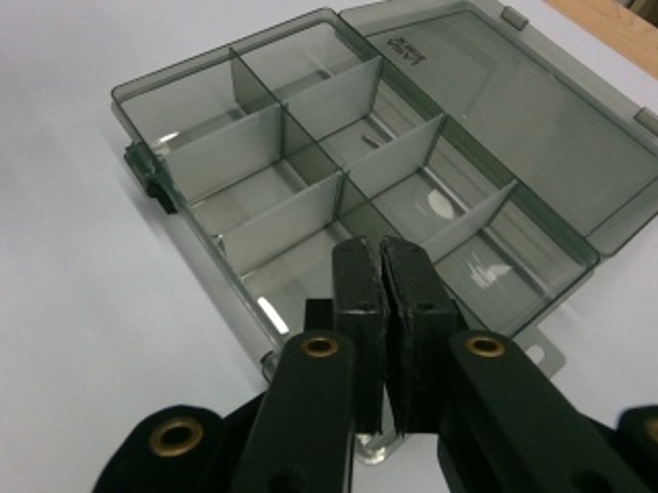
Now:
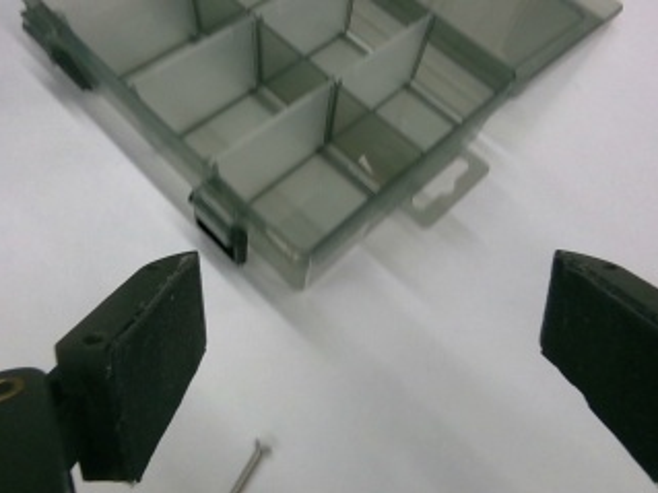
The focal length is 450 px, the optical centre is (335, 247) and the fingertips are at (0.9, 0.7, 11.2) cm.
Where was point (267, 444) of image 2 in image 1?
out of view
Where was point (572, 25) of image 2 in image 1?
[655, 177]
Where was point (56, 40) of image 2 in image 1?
[153, 176]
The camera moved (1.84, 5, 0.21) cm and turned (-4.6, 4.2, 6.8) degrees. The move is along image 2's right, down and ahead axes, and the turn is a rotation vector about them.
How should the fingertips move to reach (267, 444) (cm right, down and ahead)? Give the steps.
In image 1: out of view, so can't triangulate
Depth: about 15.7 cm
Right of the camera = (x - centre x) * depth / focal length = (267 - 335) * 15.7 / 450 = -2.4 cm
Down from the camera = (y - centre y) * depth / focal length = (444 - 247) * 15.7 / 450 = 6.9 cm
Offset = (right, down, depth) - fingertips = (-2.4, 6.9, 15.7) - (0.9, 0.7, 11.2) = (-3.3, 6.2, 4.5) cm
Between the fingers? no
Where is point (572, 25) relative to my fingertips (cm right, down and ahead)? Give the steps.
In image 1: (655, 177)
Lens distortion: small
Corrected for the turn = (655, 177) rotated by (4.6, -4.2, -6.8) degrees = (601, 109)
Shift in y = 109 - 25 = 84 px
Pixels from centre = 109 - 247 = -138 px
Depth = (focal length * move down - pixels from centre * move ahead) / shift = (450 * 5 - (-138) * 0.21) / 84 = (2250 - (-28.98)) / 84 = 2278.98 / 84 = 27.1 cm
Right of the camera: about 14.4 cm
Down from the camera: about -13.5 cm
Offset = (right, down, depth) - fingertips = (14.4, -13.5, 27.1) - (0.9, 0.7, 11.2) = (13.5, -14.2, 15.9) cm
Between the fingers? no
